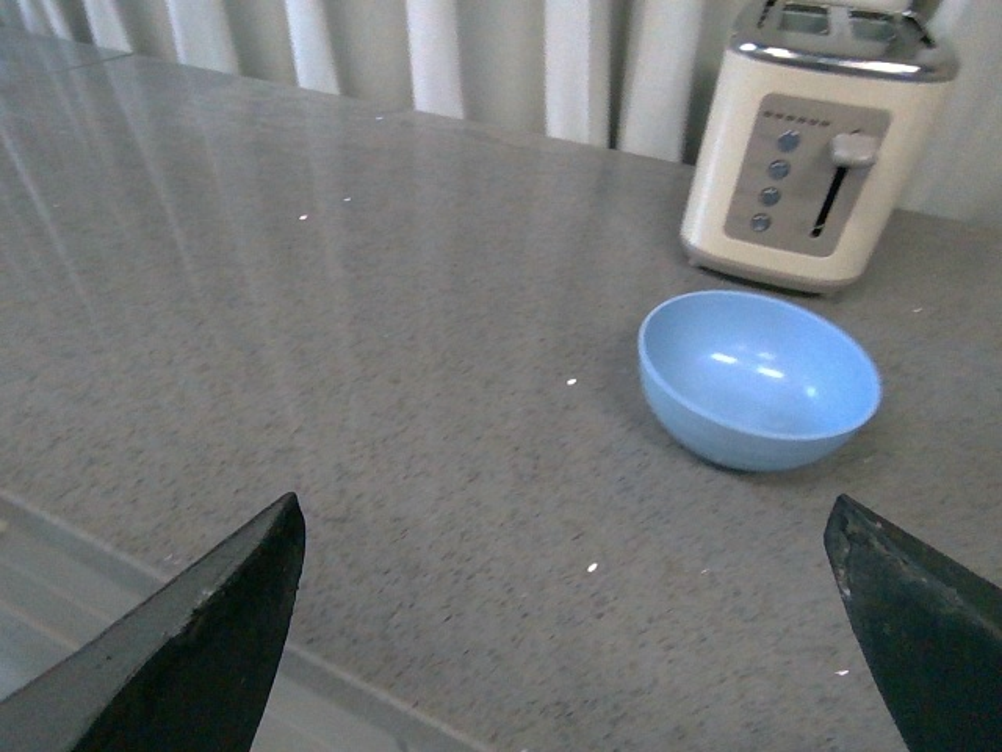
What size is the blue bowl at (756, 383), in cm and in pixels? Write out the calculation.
Actual span ≈ 13.2 cm
Edge pixels: (642, 381), (879, 381)
Apparent span = 879 - 642 = 237 px
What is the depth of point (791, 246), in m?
0.48
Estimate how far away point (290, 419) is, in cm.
38.5
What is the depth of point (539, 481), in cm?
35.3
